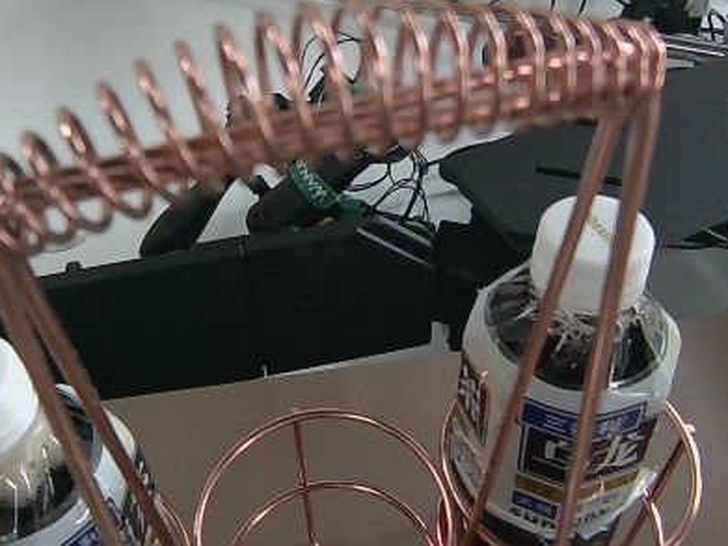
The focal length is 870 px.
Query: I'm trying to figure out if pixel column 321, row 397 or pixel column 28, row 196 is closer to the camera. Which?
Result: Of pixel column 321, row 397 and pixel column 28, row 196, the camera is closer to pixel column 28, row 196.
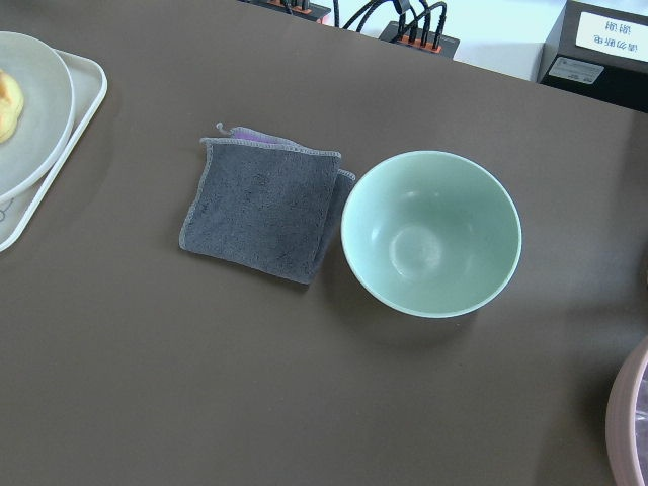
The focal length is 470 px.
Query: I'm trying to figure out if pixel column 227, row 136 or pixel column 243, row 344 is closer to the camera. Which?
Result: Of pixel column 227, row 136 and pixel column 243, row 344, the camera is closer to pixel column 243, row 344.
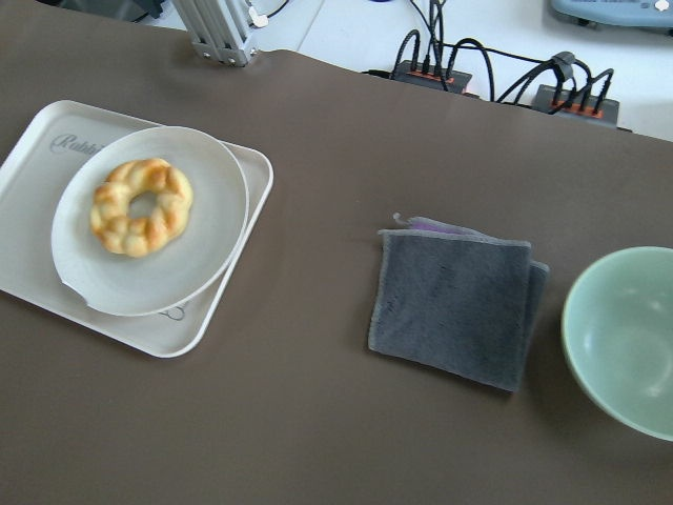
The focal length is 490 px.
Query: I'm trying to figure out if pixel column 533, row 21 or pixel column 361, row 192 is closer to the camera. Which?
Result: Of pixel column 533, row 21 and pixel column 361, row 192, the camera is closer to pixel column 361, row 192.
